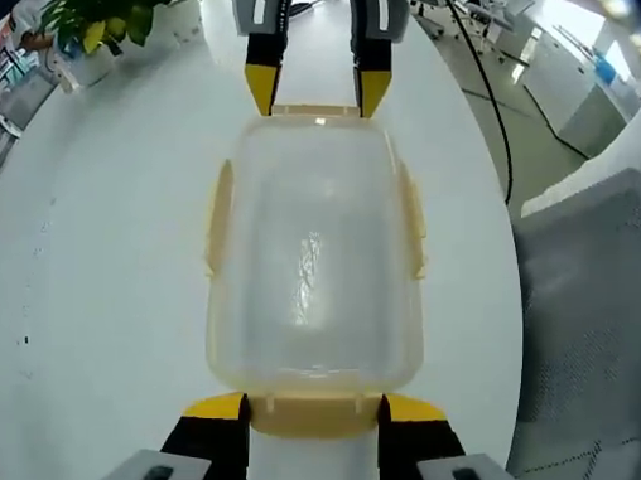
<question>Estimate the camera's range to the surface at (x=495, y=192).</question>
<answer>24.2 cm</answer>
<question>Check if the surface at (x=283, y=456) is closer to camera than the surface at (x=486, y=174).</question>
<answer>Yes</answer>
<question>Which is farther out, the surface at (x=347, y=442) or the surface at (x=169, y=352)?</question>
<answer>The surface at (x=169, y=352)</answer>
<question>I want to know how far the surface at (x=222, y=333) is from the camera.</question>
<answer>18.4 cm</answer>
